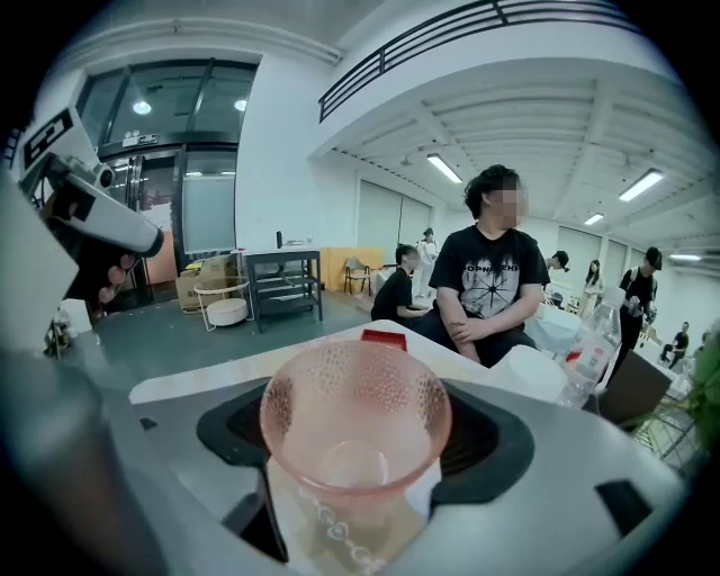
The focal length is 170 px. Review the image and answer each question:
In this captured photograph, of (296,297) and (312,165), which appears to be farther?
(312,165)

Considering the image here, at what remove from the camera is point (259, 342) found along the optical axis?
1366mm

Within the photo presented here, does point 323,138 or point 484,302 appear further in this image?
point 323,138

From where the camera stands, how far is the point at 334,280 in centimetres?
346.0

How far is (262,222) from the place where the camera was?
7.857 feet

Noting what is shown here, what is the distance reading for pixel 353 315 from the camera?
2.08m

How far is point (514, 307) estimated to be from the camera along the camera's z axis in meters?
0.52

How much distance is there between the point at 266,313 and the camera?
1710 mm

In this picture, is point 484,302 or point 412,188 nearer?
point 484,302

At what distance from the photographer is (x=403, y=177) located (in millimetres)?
3738

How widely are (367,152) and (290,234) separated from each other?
2.11 meters

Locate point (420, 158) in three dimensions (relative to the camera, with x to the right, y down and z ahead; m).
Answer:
(1.127, -2.606, 2.657)

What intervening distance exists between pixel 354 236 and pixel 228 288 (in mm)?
2715

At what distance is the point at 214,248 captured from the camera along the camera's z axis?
2.22 metres

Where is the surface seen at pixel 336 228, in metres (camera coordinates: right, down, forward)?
(-0.494, -1.293, 3.254)

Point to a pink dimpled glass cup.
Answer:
(354,410)

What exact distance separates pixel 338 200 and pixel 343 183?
379mm

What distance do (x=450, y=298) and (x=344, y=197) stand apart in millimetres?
3233
